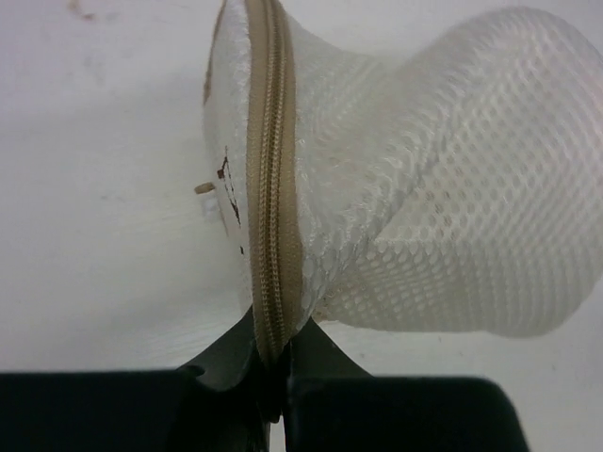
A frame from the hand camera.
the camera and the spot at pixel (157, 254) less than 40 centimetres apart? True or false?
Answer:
true
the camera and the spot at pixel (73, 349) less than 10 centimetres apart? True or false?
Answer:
false
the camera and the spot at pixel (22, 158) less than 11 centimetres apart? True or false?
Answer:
false
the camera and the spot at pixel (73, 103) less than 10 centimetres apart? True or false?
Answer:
false
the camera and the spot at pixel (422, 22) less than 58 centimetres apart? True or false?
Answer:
true
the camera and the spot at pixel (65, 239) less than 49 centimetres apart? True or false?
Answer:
true
